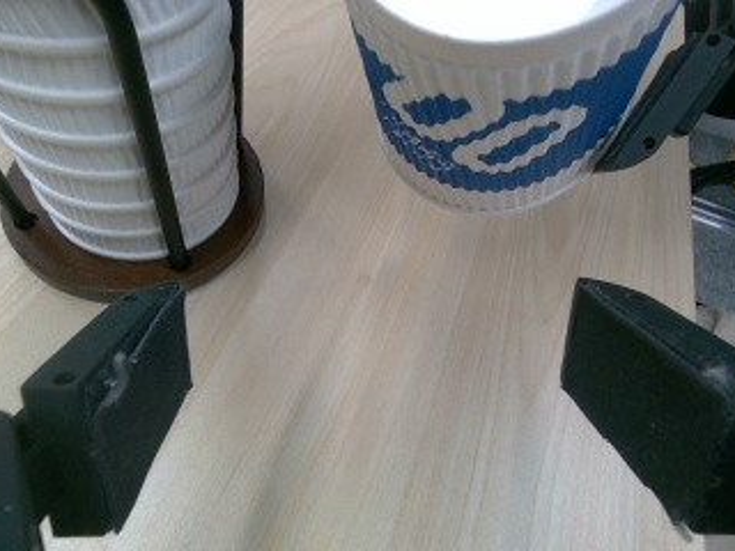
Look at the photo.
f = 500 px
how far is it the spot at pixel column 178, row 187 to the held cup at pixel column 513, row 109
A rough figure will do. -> 11 centimetres.
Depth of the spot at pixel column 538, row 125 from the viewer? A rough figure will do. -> 11 centimetres.
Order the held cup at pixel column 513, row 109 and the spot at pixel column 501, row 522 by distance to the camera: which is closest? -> The held cup at pixel column 513, row 109.
